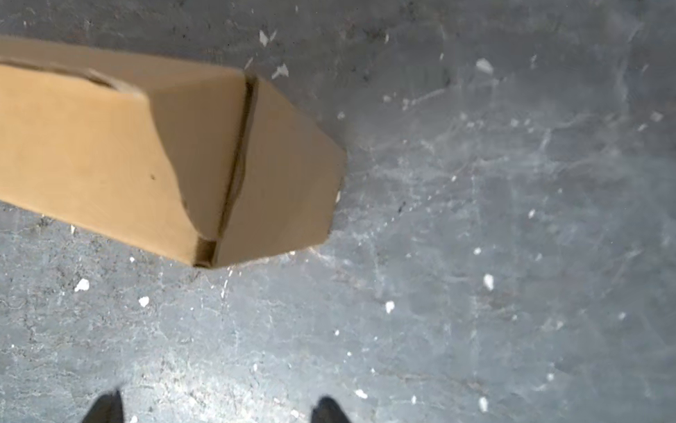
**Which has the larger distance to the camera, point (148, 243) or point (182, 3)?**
Point (182, 3).

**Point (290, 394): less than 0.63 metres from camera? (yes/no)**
Yes.

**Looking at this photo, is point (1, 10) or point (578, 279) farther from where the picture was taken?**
Point (1, 10).

